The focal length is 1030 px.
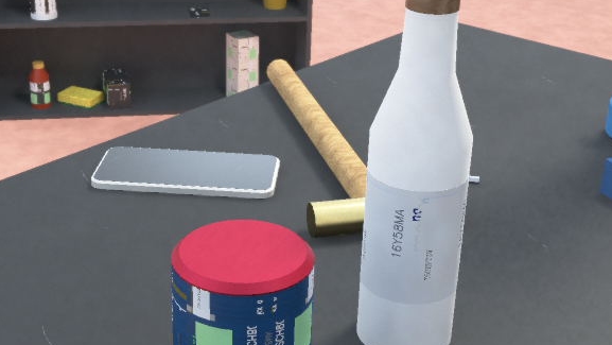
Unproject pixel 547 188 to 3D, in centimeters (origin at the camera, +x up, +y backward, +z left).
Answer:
(-1.3, -86.2, -20.1)

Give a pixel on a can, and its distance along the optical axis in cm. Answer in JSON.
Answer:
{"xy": [242, 329], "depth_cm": 50.5}

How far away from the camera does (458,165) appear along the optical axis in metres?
0.59

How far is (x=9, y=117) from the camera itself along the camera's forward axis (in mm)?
2742

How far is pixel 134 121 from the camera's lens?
2.77m

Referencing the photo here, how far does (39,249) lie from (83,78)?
2235mm

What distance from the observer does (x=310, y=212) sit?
76.8 cm

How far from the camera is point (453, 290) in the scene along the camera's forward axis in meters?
0.63

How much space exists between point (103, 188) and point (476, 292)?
31.3 centimetres

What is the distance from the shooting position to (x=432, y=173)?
0.58 meters

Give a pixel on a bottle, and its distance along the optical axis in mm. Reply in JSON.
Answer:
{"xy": [417, 183], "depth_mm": 583}

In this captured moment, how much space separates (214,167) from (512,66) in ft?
1.42

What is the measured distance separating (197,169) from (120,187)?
67 mm

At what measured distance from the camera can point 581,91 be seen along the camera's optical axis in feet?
3.53

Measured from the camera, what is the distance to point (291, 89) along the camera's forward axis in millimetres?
988

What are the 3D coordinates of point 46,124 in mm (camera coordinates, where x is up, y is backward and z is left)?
(128, -2728, 696)

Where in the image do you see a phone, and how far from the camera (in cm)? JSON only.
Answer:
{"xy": [187, 172], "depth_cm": 84.7}
